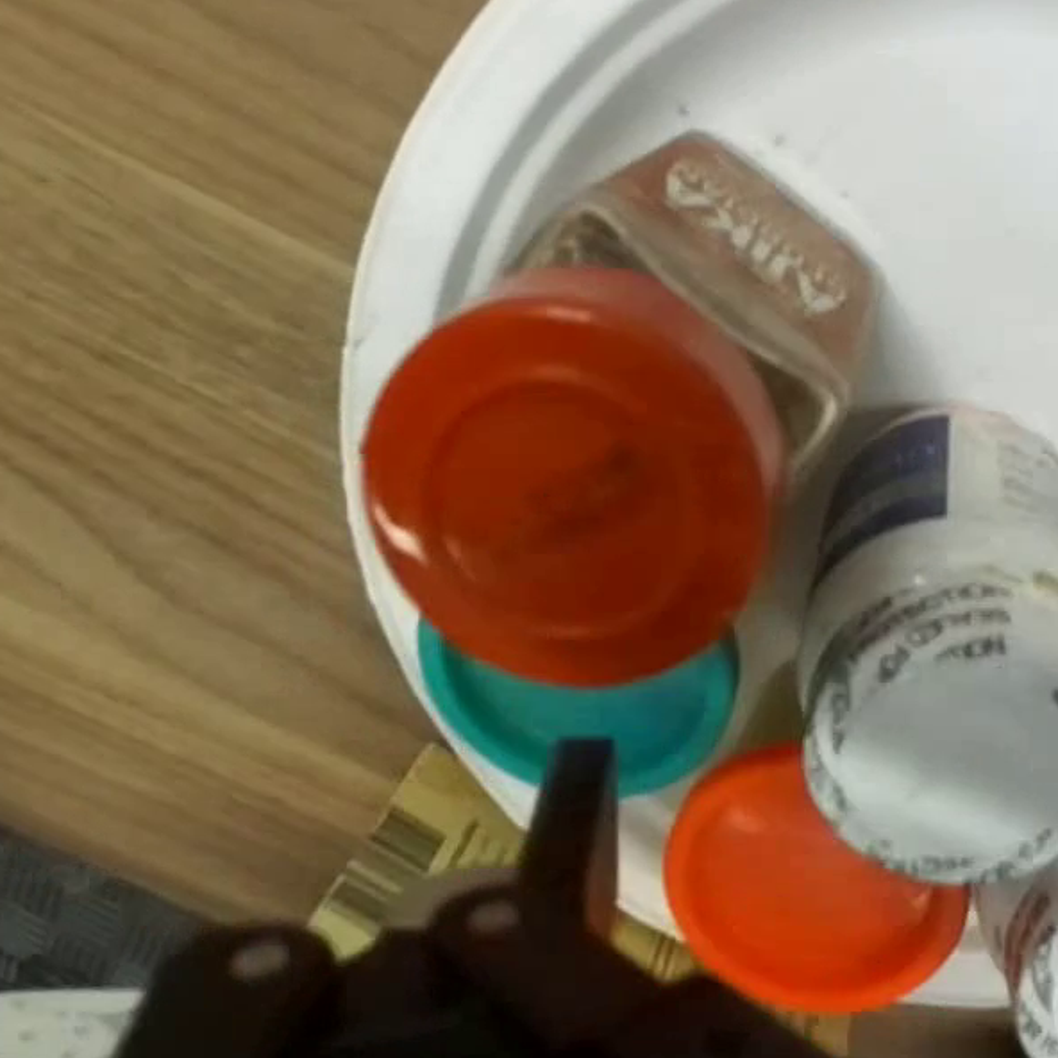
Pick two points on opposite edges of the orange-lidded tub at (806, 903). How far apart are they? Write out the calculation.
Actual size ~ 5.0 cm
Edge pixels: (685, 802), (910, 993)
Apparent size = sqrt((910 - 685)**2 + (993 - 802)**2) = 295 px
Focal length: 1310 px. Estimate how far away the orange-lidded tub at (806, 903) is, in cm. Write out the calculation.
Distance = focal length * actual size / apparent size = 1310 * 5.0 / 295 = 22.2 cm
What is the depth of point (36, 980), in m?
0.501
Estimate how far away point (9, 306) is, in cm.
25.4
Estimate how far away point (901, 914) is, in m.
0.216
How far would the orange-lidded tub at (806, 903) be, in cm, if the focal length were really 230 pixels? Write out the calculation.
Distance = focal length * actual size / apparent size = 230 * 5.0 / 295 = 3.9 cm
